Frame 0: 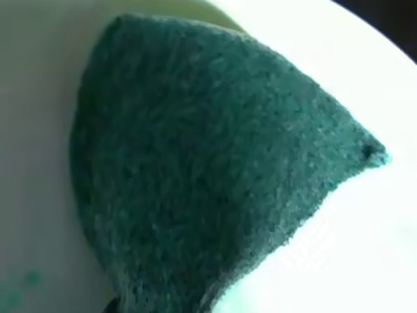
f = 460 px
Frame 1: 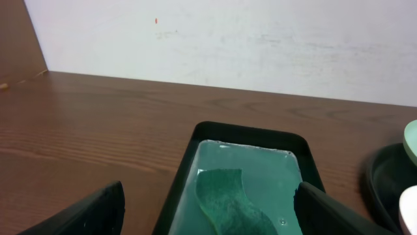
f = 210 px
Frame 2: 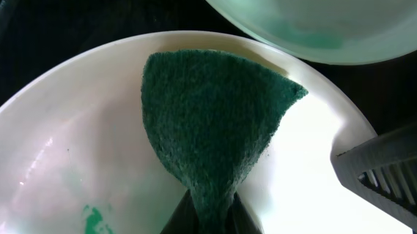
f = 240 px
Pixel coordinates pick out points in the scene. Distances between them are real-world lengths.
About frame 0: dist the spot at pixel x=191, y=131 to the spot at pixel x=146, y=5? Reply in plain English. Around 0.035 m.
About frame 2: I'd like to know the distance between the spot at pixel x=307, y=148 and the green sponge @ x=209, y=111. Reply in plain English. approx 0.057 m
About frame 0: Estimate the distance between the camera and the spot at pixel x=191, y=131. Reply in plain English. I'd say 0.086 m.
